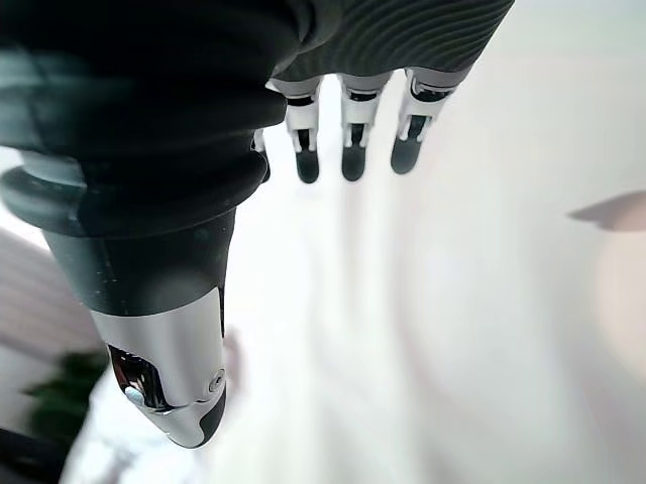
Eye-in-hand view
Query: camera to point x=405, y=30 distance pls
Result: 8.5 centimeters.
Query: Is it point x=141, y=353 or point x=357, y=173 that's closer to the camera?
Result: Point x=141, y=353.
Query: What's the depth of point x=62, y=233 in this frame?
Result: 4.9 centimeters.
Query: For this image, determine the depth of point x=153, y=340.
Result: 7.2 centimeters.
